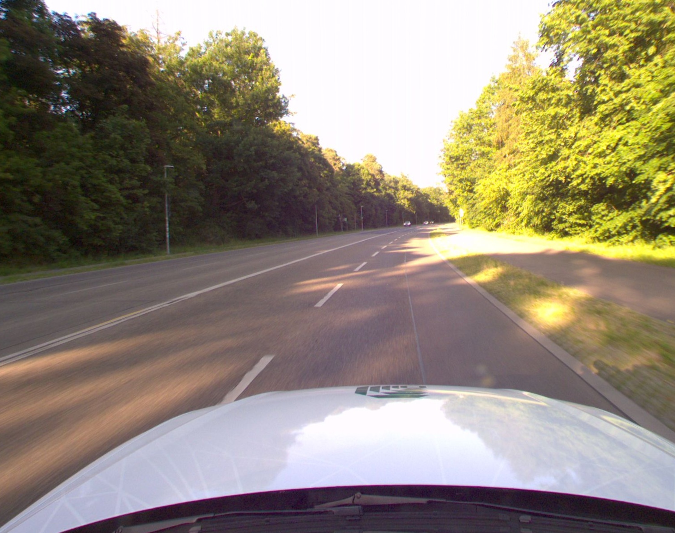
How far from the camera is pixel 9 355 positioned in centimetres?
588

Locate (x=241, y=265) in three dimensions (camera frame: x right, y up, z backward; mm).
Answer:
(-3522, 110, -17007)

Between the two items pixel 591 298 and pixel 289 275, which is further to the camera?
pixel 289 275

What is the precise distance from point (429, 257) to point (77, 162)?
16681 millimetres

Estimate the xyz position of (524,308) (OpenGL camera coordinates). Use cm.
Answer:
(323, -70, -729)

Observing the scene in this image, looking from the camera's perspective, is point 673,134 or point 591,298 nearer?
point 591,298

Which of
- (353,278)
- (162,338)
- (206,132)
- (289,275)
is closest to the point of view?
(162,338)

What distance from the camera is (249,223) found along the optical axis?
42.3 m

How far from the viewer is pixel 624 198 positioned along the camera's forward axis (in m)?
19.0

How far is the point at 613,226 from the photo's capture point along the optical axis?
17381 millimetres

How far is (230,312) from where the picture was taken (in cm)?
801

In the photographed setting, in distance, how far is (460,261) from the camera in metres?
15.8

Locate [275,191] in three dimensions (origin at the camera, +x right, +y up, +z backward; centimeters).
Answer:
(-543, 687, -4024)

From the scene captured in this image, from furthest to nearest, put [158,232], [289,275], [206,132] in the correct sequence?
[206,132]
[158,232]
[289,275]

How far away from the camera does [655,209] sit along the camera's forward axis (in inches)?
499

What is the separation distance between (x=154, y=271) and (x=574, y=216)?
19.5 m

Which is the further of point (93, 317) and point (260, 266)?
point (260, 266)

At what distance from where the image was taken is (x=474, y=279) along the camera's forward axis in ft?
36.7

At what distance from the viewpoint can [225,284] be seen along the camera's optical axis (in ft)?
38.3

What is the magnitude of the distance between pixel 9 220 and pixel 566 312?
2033 cm

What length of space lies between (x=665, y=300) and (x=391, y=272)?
283 inches

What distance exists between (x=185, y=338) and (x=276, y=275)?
691 centimetres

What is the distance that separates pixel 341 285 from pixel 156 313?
4109mm
